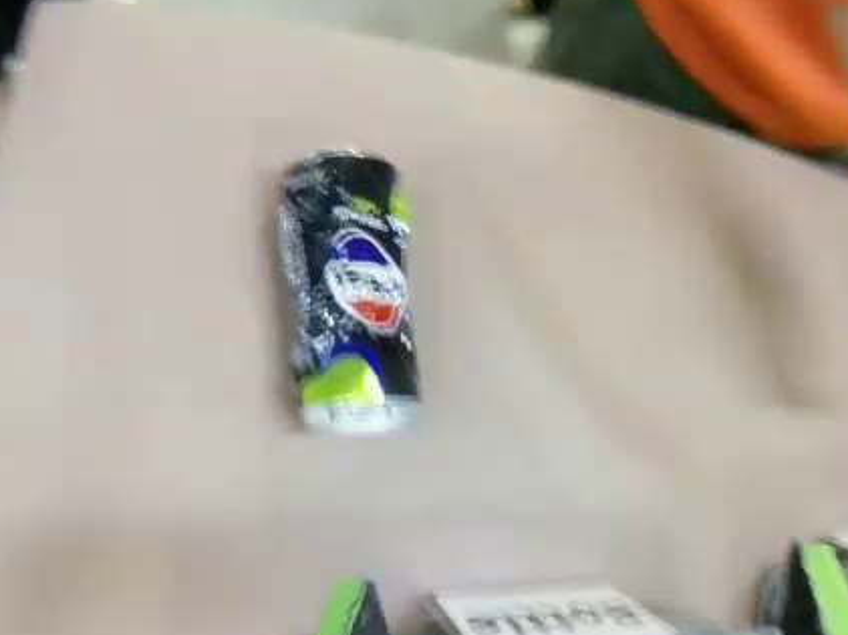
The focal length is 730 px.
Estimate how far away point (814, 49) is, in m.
0.495
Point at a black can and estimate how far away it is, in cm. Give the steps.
Pixel: (343, 295)
Edge pixels: (336, 149), (355, 433)
Span in pixels = sqrt((355 - 336)^2 + (433 - 149)^2) = 285 px
Real span ≈ 13.4 cm
Distance from the camera = focal length * real span / span in pixels = 730 * 13.4 / 285 = 34.3 cm
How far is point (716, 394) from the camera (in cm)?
47.7
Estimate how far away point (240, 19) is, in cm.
37.4
